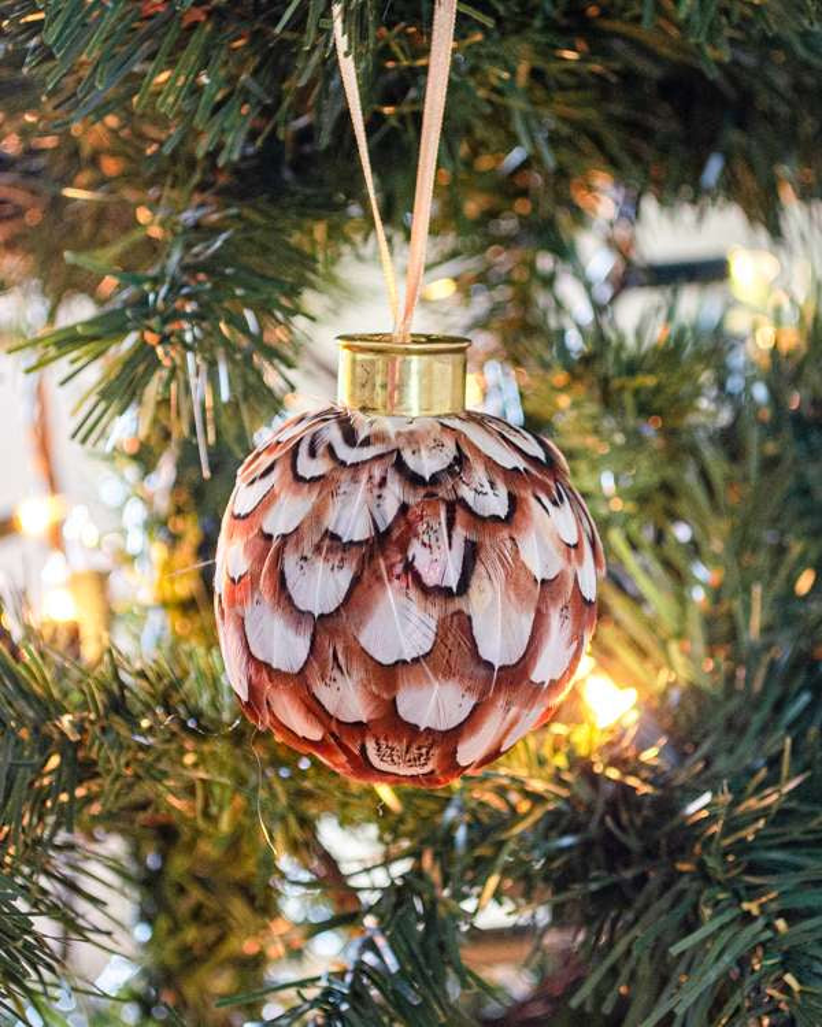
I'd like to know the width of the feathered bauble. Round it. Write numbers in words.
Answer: Eight centimetres.
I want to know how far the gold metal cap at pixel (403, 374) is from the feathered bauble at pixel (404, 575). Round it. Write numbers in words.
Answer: Four centimetres.
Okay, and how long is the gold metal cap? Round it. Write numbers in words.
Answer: Three centimetres.
